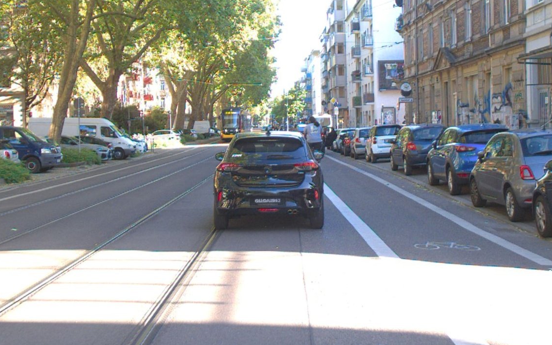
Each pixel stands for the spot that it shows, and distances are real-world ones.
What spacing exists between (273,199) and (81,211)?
603 centimetres

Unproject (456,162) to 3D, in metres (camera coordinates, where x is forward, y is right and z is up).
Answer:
(17.96, 4.12, 0.21)

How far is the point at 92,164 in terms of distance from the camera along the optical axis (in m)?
39.3

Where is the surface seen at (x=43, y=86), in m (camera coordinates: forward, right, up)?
(68.96, -20.30, 7.15)

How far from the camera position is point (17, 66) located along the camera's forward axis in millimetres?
66337

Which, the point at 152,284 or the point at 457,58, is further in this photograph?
the point at 457,58

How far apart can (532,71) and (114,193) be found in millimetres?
18403

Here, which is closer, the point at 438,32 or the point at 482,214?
the point at 482,214

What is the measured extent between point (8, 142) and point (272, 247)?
2378 centimetres

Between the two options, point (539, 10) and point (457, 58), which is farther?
point (457, 58)

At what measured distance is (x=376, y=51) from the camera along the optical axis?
75.6m

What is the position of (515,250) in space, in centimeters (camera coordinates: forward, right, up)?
(1037, 313, -98)

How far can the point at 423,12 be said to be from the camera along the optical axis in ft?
166

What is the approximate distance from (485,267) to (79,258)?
4864mm

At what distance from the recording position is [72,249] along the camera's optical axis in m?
10.5

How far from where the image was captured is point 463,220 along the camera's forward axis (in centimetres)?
1385

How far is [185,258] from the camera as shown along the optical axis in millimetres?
9502

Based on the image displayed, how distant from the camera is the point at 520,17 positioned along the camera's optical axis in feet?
104

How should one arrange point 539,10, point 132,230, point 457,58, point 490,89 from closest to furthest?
1. point 132,230
2. point 539,10
3. point 490,89
4. point 457,58

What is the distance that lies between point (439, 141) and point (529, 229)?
7465 mm

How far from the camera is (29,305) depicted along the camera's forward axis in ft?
23.5

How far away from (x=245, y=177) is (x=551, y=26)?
20.4m

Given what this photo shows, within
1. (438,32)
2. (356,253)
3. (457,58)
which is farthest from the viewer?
(438,32)
